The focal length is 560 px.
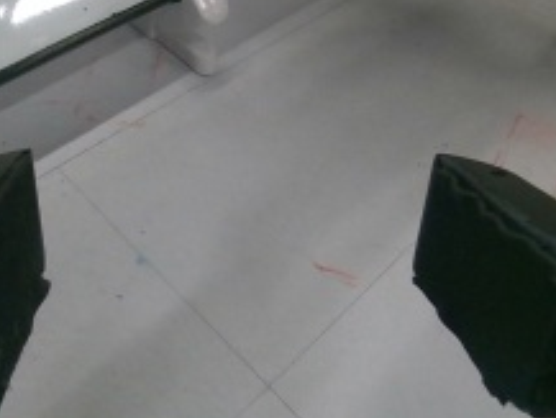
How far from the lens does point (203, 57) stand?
0.204 meters

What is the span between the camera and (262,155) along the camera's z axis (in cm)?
19.2

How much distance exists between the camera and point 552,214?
0.090 metres

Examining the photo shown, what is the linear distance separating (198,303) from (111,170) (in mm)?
53

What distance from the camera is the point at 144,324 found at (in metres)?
0.146

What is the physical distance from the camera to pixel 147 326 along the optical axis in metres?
0.146

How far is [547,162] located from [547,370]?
0.516ft

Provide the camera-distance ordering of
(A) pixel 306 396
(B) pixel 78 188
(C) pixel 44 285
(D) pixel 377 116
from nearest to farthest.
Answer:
(C) pixel 44 285 → (A) pixel 306 396 → (B) pixel 78 188 → (D) pixel 377 116

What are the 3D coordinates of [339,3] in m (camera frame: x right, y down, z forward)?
(0.025, -0.089, 0.253)

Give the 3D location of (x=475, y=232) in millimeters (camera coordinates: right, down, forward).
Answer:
(31, 4, 95)

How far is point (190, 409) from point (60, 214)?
0.228 ft

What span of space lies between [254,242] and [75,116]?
7.5 centimetres

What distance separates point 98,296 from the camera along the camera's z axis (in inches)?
5.82

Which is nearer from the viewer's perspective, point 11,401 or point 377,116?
point 11,401

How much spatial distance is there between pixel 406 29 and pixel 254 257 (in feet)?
0.454

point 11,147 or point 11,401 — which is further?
point 11,147

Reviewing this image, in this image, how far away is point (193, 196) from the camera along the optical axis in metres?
0.175

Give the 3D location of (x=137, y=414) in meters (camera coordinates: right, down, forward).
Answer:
(-0.035, 0.051, 0.132)

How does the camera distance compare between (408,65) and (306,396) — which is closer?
(306,396)

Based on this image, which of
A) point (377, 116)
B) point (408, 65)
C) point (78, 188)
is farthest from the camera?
point (408, 65)

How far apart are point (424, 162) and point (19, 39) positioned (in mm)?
140

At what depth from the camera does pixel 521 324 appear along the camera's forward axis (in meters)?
0.086

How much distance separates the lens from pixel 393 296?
171 millimetres
